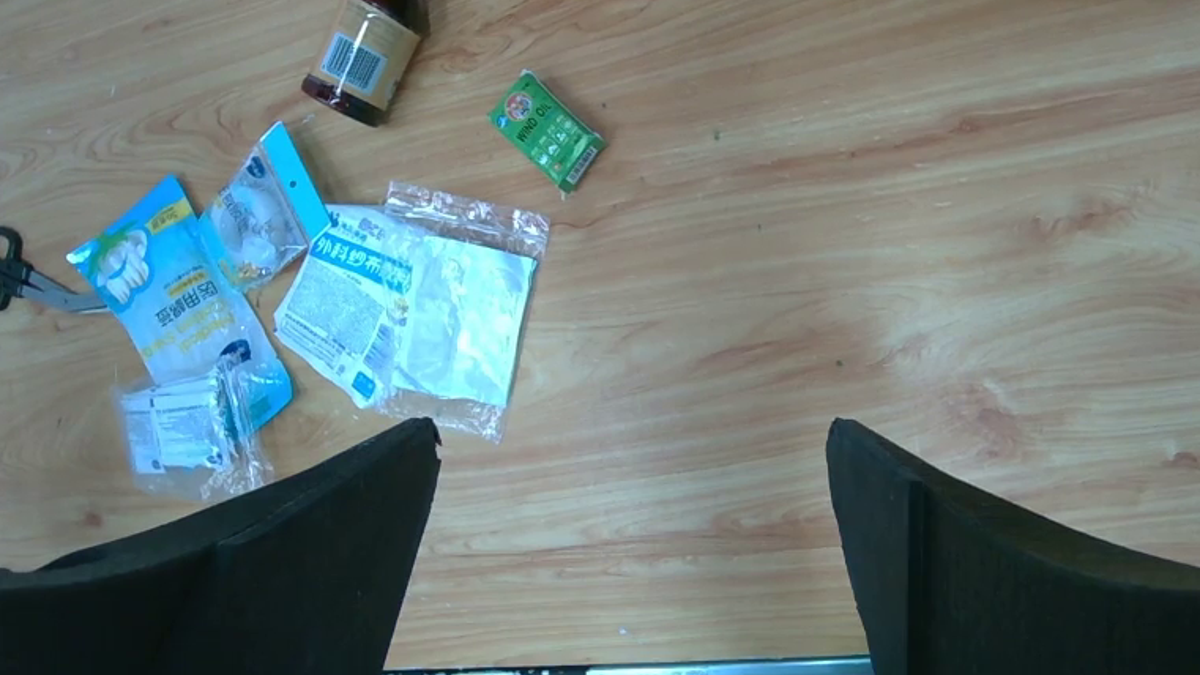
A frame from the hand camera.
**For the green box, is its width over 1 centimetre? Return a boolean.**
True

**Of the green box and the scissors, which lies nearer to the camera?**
the green box

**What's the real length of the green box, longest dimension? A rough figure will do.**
Approximately 6 centimetres.

